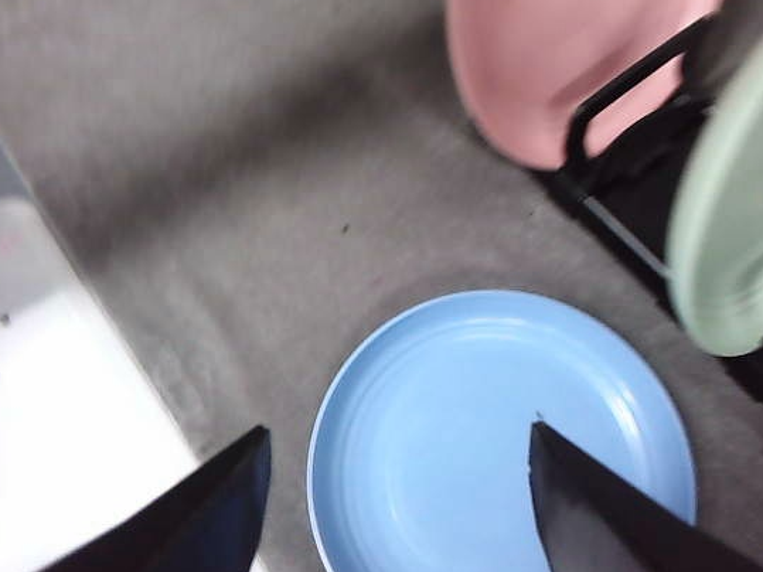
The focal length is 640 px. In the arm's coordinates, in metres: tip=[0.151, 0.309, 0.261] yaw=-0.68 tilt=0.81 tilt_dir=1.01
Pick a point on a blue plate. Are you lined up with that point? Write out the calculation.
Blue plate: at (421, 510)
Spot straight below the gripper: (448, 535)
Offset right in the picture ≈ -0.014 m
Offset up in the picture ≈ 0.013 m
Picture right, in the arm's axes = (cos(yaw), sin(yaw)) = (cos(-0.68), sin(-0.68)) = (0.778, -0.629)
Picture up, in the arm's axes = (-sin(yaw), cos(yaw)) = (0.629, 0.778)
Move = offset right × picture right + offset up × picture up = -0.014 × (0.778, -0.629) + 0.013 × (0.629, 0.778) = (-0.003, 0.019) m
Target = tip + move = (0.151, 0.309) + (-0.003, 0.019) = (0.148, 0.328) m
Distance to move = √((-0.003)² + 0.019²) = 0.019 m
Lined up (within 0.02 m)? 0.019 < 0.02, so yes
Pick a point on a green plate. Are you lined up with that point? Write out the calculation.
Green plate: at (755, 217)
Spot straight below the gripper: (448, 535)
Offset right in the picture ≈ 0.160 m
Offset up in the picture ≈ 0.145 m
Picture right, in the arm's axes = (cos(yaw), sin(yaw)) = (cos(-0.68), sin(-0.68)) = (0.778, -0.629)
Picture up, in the arm's axes = (-sin(yaw), cos(yaw)) = (0.629, 0.778)
Move = offset right × picture right + offset up × picture up = 0.160 × (0.778, -0.629) + 0.145 × (0.629, 0.778) = (0.216, 0.012) m
Target = tip + move = (0.151, 0.309) + (0.216, 0.012) = (0.367, 0.321) m
Distance to move = √(0.216² + 0.012²) = 0.216 m
Lined up (within 0.02 m)? 0.216 ≥ 0.02, so no
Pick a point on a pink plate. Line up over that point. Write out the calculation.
Pink plate: at (544, 26)
Spot straight below the gripper: (448, 535)
Offset right in the picture ≈ 0.067 m
Offset up in the picture ≈ 0.279 m
Picture right, in the arm's axes = (cos(yaw), sin(yaw)) = (cos(-0.68), sin(-0.68)) = (0.778, -0.629)
Picture up, in the arm's axes = (-sin(yaw), cos(yaw)) = (0.629, 0.778)
Move = offset right × picture right + offset up × picture up = 0.067 × (0.778, -0.629) + 0.279 × (0.629, 0.778) = (0.228, 0.175) m
Target = tip + move = (0.151, 0.309) + (0.228, 0.175) = (0.379, 0.484) m
Distance to move = √(0.228² + 0.175²) = 0.287 m
Already lined up (within 0.02 m)? 0.287 ≥ 0.02, so no
